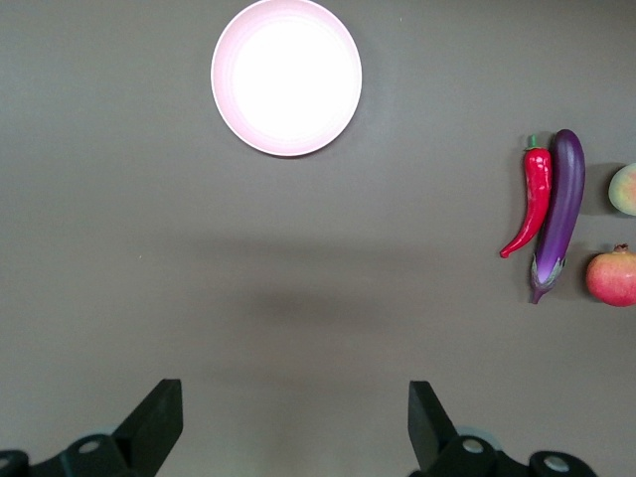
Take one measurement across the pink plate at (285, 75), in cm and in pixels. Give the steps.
Actual span ~ 19.7 cm
Edge pixels: (211, 78), (361, 78)
Span in pixels = 361 - 211 = 150 px
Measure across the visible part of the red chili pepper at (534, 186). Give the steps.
Actual span ~ 14.1 cm
Edge pixels: (519, 248), (544, 149)
Span in pixels = sqrt((544 - 519)**2 + (248 - 149)**2) = 102 px
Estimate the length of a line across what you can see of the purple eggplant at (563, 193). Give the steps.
Actual span ~ 22.2 cm
Edge pixels: (547, 291), (573, 132)
Span in pixels = sqrt((573 - 547)**2 + (291 - 132)**2) = 161 px
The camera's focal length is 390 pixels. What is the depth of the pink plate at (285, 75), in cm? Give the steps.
Depth = focal length * actual span / span in pixels = 390 * 19.7 / 150 = 51.2 cm
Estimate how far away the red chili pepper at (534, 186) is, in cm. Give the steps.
Depth = focal length * actual span / span in pixels = 390 * 14.1 / 102 = 53.9 cm
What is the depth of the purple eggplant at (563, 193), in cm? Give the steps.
Depth = focal length * actual span / span in pixels = 390 * 22.2 / 161 = 53.8 cm
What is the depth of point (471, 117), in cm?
53.3
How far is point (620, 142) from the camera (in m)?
0.538
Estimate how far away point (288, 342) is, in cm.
60.1
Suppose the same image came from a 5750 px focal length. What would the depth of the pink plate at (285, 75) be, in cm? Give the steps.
Depth = focal length * actual span / span in pixels = 5750 * 19.7 / 150 = 755.2 cm
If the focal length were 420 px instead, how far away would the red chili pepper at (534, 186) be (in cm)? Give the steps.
Depth = focal length * actual span / span in pixels = 420 * 14.1 / 102 = 58.1 cm
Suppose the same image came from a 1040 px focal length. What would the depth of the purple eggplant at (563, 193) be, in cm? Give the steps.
Depth = focal length * actual span / span in pixels = 1040 * 22.2 / 161 = 143.4 cm
